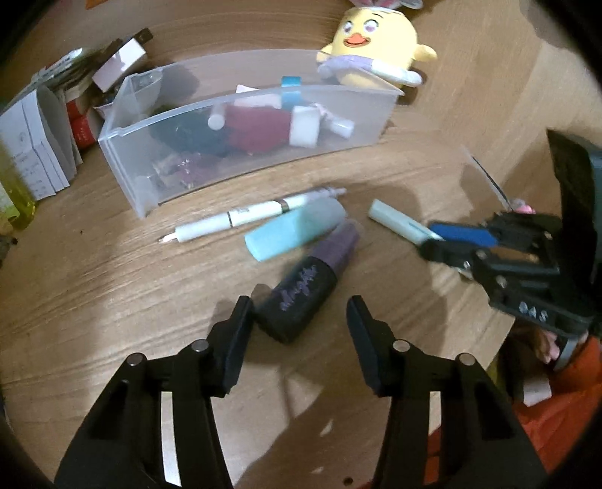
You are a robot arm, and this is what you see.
Where along the depth axis is point x=282, y=364, counting from the camera in centimeters? Reply in plain English.
11.5 centimetres from the camera.

What's the distance to point x=396, y=178 from the camera position in centimeters? Reply in plain English.
It's roughly 21.3 centimetres from the lens.

Depth-wise, point x=212, y=178 or point x=191, y=227: which comes first? Reply in plain English.
That's point x=191, y=227.

Does the camera see point x=413, y=180 at a greater distance than point x=360, y=226? (Y/N)
Y.

Say the depth of point x=258, y=163. Measure in centimeters. Reply in plain English.
It's roughly 18.4 centimetres from the lens.

Point x=360, y=226 to point x=258, y=163, how far in centimeters? Reply in plain English.
Close to 9.9 centimetres.

Kindly provide the distance between point x=191, y=227 and point x=413, y=180. Measure in centimeters. Reply in plain English.
I'd say 21.3 centimetres.

